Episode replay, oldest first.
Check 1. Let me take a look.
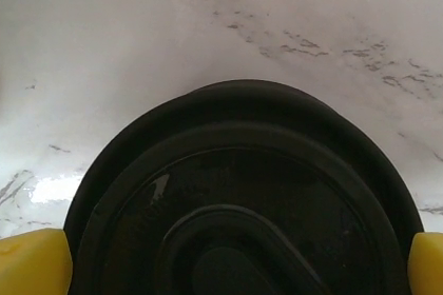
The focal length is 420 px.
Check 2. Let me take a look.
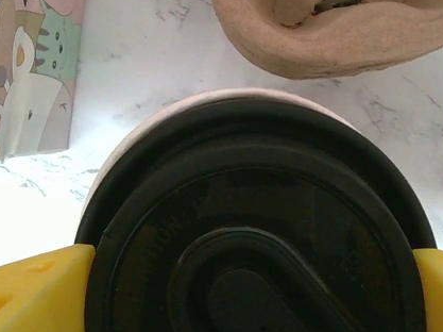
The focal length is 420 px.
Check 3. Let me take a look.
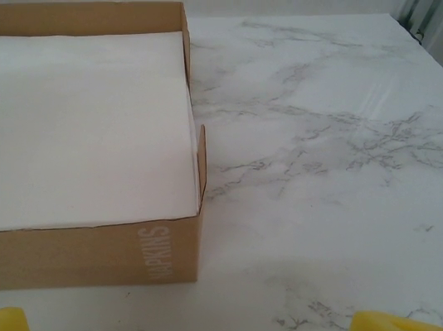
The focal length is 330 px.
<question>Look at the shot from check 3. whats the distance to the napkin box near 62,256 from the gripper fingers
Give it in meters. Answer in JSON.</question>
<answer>{"answer_m": 0.074}</answer>
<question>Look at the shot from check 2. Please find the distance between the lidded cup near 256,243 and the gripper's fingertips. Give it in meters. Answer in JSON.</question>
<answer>{"answer_m": 0.015}</answer>
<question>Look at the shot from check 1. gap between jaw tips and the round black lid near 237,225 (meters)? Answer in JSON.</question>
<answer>{"answer_m": 0.010}</answer>
